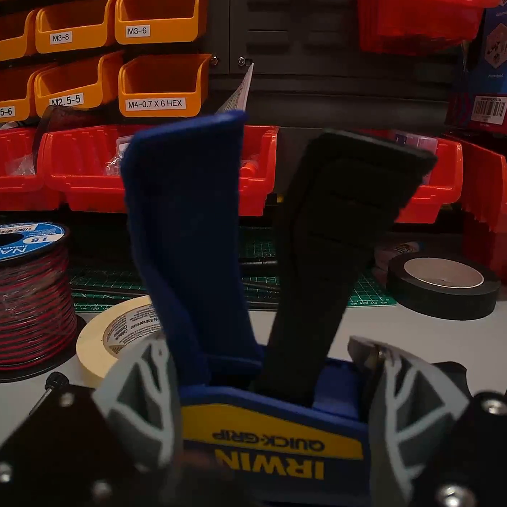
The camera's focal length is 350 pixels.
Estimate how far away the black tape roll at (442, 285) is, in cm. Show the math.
Real size ≈ 10.3 cm
Edges: (387, 278), (498, 292)
Size in the image = √((498 - 387)² + (292 - 278)²) = 112 px
Depth = focal length × real size / size in the image = 350 × 10.3 / 112 = 32.2 cm
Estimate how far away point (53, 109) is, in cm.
29.1
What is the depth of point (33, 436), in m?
0.062
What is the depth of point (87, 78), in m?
0.387
